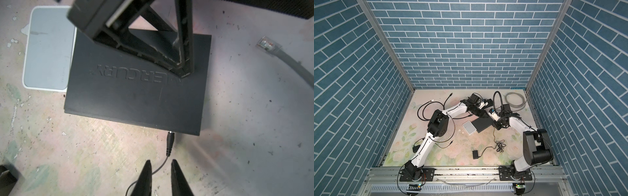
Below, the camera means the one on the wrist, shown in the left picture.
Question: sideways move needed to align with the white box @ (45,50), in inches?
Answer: 6.6 in to the left.

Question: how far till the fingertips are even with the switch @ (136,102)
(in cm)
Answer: 5.1 cm.

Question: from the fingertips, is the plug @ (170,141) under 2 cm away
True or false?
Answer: False.

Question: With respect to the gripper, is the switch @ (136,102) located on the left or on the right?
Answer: Left.

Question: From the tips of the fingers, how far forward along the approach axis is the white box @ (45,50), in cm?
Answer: 12.0 cm.

